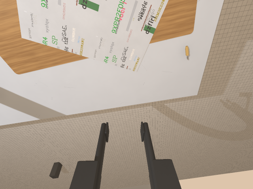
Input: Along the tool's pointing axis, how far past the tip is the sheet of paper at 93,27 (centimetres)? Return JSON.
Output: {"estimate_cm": 22.9}
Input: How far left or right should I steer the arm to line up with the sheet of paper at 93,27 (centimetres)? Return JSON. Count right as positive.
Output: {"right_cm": -7.1}
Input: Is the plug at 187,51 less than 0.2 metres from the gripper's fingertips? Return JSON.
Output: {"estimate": false}
